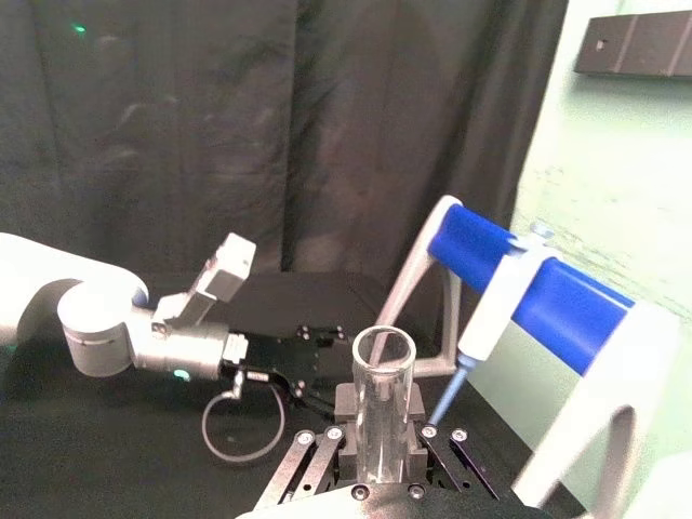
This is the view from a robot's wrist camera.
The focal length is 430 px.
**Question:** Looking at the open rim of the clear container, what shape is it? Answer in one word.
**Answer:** Round

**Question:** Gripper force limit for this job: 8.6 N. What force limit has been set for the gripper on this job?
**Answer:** The gripper force limit is set to 8.6 N.

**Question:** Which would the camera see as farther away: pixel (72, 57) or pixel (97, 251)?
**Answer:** pixel (97, 251)

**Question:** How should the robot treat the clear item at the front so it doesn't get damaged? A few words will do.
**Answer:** Grip gently and keep upright.

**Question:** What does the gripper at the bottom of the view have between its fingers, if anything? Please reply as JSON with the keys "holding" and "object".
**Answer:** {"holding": true, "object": "clear glass tube"}

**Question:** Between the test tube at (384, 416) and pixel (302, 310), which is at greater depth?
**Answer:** pixel (302, 310)

